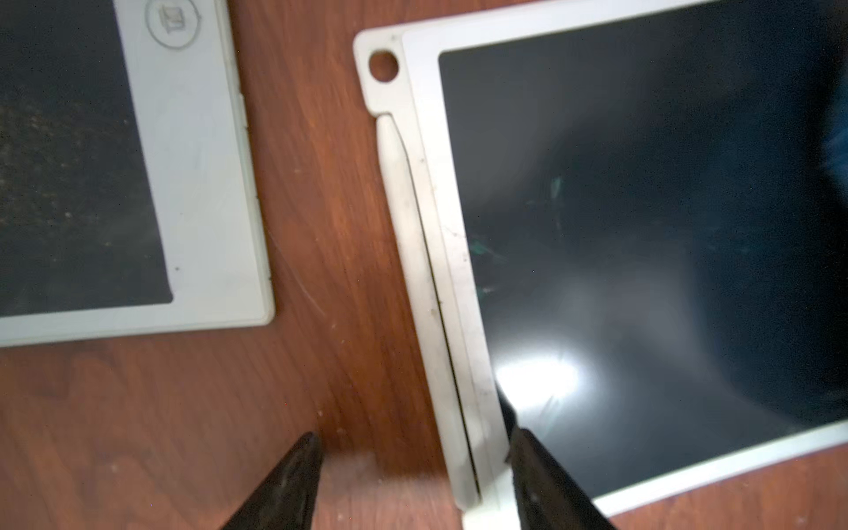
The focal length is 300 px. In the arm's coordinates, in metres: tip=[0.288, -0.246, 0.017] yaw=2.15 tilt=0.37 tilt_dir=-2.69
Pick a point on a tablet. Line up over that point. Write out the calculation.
Tablet: pixel (134, 244)
Where the gripper would land: (416, 432)
Offset right in the picture ≈ -0.083 m
Offset up in the picture ≈ 0.059 m
Picture right, in the arm's axes = (cos(yaw), sin(yaw)) = (cos(2.15), sin(2.15)) = (-0.547, 0.837)
Picture up, in the arm's axes = (-sin(yaw), cos(yaw)) = (-0.837, -0.547)
Move = offset right × picture right + offset up × picture up = -0.083 × (-0.547, 0.837) + 0.059 × (-0.837, -0.547) = (-0.004, -0.102) m
Goal = tip + move = (0.288, -0.246) + (-0.004, -0.102) = (0.284, -0.348) m
Distance to move = √((-0.004)² + (-0.102)²) = 0.102 m
Lined up to begin with (within 0.02 m)? 0.102 ≥ 0.02, so no
